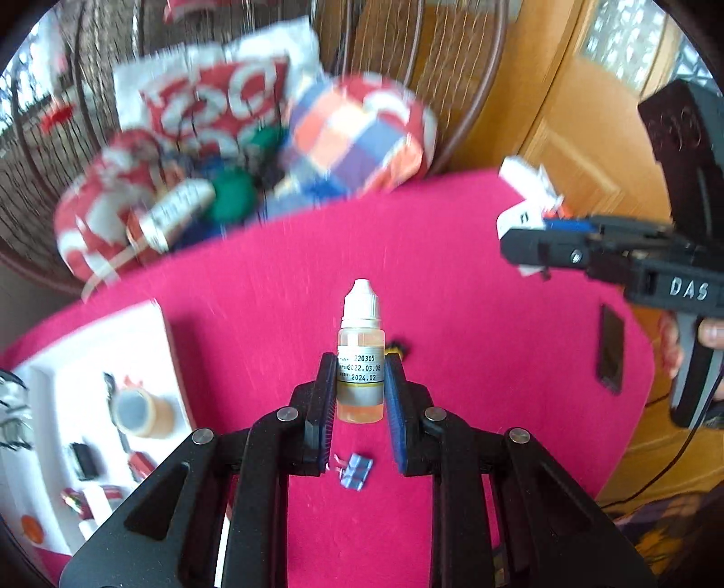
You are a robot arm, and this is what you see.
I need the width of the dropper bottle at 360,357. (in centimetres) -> Approximately 2.0 centimetres.
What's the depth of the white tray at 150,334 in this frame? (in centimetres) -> Approximately 24.9 centimetres.
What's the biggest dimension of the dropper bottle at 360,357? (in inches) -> Approximately 2.5 inches.
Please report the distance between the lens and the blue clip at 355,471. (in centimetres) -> Approximately 21.6 centimetres.
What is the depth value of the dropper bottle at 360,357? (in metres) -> Approximately 0.108 metres.
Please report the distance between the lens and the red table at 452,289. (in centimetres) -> Approximately 33.0 centimetres.
